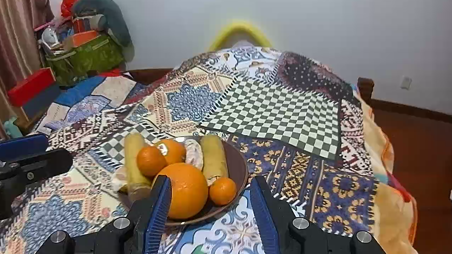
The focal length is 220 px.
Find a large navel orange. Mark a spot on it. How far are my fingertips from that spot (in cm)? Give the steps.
Where the fingertips would meet: at (210, 189), depth ≈ 12.9 cm
Large navel orange: at (188, 182), depth ≈ 23.3 cm
Forward = object depth - fingertip depth = 23.3 - 12.9 = 10.4 cm
Right of the fingertips ≈ -2.3 cm
Down from the fingertips ≈ 2.2 cm
Total distance = √(forward² + right² + down²) = √(10.4² + (-2.3)² + 2.2²) = 10.9 cm
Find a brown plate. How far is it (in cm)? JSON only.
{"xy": [237, 169], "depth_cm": 30.8}
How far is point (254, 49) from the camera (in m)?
0.618
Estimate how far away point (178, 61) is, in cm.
162.4
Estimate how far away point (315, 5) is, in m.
1.061
